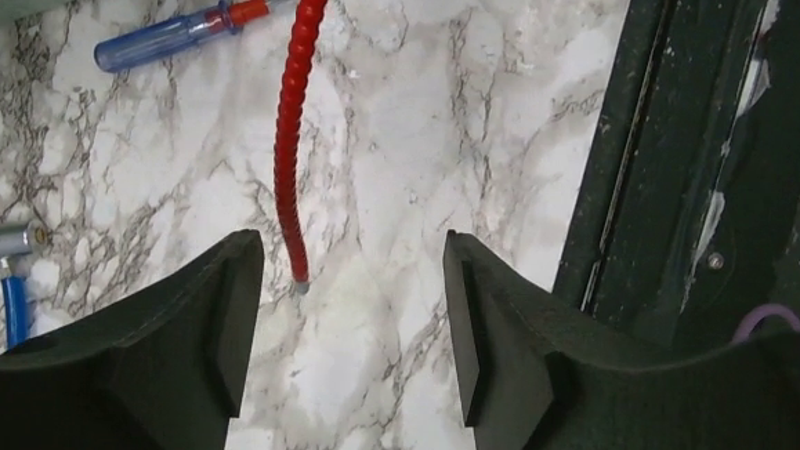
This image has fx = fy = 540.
**How far off are the gripper fingertips from the blue-handled screwdriver at x=154, y=43, in m? Just the number.**
0.274

